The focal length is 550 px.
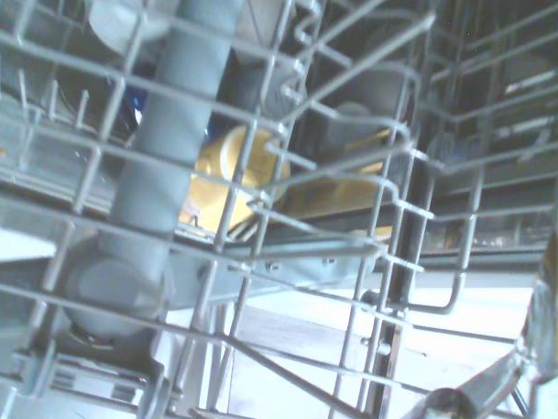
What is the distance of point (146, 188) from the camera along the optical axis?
0.221m

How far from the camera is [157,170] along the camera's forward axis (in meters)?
0.222

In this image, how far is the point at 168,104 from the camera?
22.6 cm

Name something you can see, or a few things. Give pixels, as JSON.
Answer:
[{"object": "rack wires", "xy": [347, 215]}]

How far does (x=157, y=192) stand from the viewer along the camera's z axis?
222 millimetres
